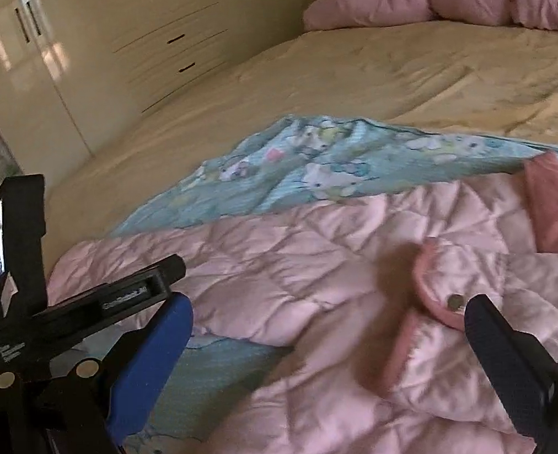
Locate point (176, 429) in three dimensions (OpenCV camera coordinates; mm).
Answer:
(-102, 189, 267)

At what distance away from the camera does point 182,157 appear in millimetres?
700

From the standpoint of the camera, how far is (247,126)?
717mm

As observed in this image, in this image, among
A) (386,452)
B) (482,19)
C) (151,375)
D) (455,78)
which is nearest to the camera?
(151,375)

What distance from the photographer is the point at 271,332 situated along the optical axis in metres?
0.278

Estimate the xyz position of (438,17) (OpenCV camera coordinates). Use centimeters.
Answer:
(59.5, -81.4, 101.7)

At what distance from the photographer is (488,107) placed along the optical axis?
0.484m

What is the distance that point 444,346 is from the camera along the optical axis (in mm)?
212

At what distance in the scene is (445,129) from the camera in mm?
469

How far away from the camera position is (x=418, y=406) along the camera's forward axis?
18.4cm

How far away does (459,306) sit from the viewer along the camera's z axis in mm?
220

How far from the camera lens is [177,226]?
0.511 meters

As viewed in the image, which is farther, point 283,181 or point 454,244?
point 283,181

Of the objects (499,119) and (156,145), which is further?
(156,145)

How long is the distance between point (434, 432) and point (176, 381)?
244mm

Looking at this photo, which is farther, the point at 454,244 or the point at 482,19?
the point at 482,19

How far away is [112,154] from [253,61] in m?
0.622

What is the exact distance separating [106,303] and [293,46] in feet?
4.090

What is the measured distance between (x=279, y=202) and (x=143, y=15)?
1878mm

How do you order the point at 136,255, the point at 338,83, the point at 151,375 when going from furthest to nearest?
1. the point at 338,83
2. the point at 136,255
3. the point at 151,375

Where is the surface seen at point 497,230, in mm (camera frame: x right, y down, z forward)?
(204, 6, 271)

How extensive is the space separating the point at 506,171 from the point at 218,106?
75.2 centimetres

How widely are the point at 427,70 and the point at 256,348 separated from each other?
714 mm
